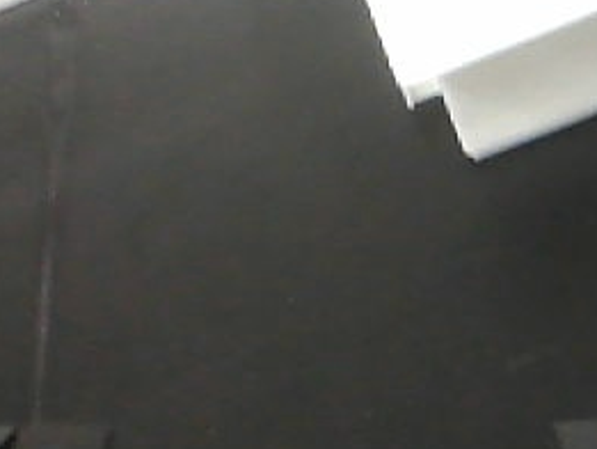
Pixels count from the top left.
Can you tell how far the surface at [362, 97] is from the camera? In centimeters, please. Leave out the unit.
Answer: 42.5
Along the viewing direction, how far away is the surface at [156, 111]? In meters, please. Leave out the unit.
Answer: 0.475
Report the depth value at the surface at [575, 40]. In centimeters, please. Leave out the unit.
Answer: 34.3
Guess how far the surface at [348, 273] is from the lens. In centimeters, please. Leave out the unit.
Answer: 35.7
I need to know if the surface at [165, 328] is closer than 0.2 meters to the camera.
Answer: No
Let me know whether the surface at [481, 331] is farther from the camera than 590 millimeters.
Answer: No
